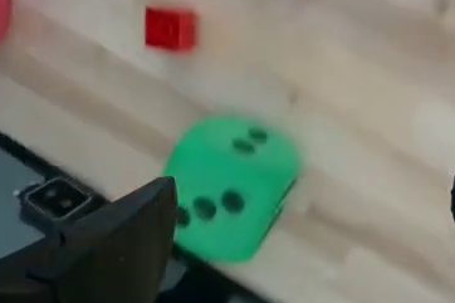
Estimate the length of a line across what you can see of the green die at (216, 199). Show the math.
Physical span: about 10.8 cm
Edge pixels: (192, 253), (254, 120)
Apparent span = sqrt((254 - 192)^2 + (253 - 120)^2) = 147 px
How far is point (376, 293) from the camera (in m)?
0.34
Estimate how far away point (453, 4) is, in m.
0.26
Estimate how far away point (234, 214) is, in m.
0.26
